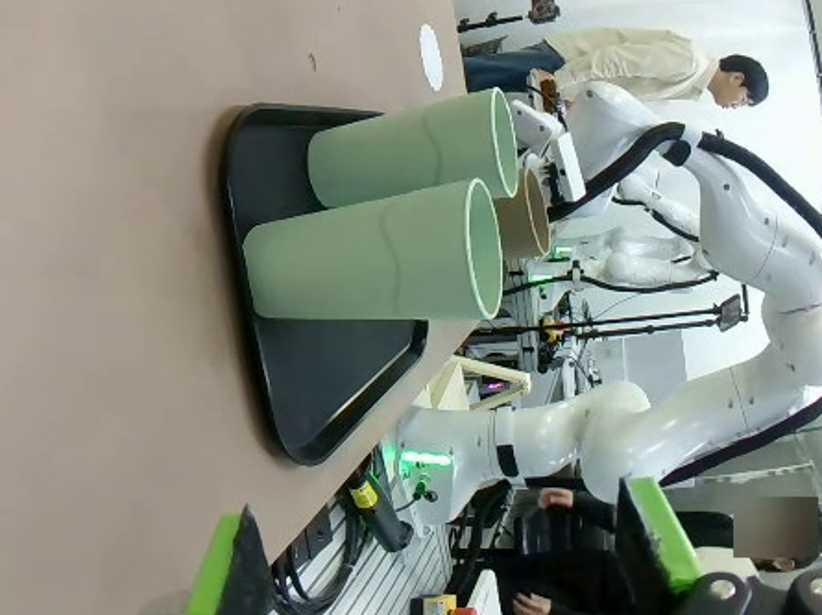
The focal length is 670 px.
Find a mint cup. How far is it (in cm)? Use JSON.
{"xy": [457, 139], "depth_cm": 46.0}
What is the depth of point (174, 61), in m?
0.37
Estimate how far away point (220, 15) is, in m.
0.42
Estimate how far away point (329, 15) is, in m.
0.62
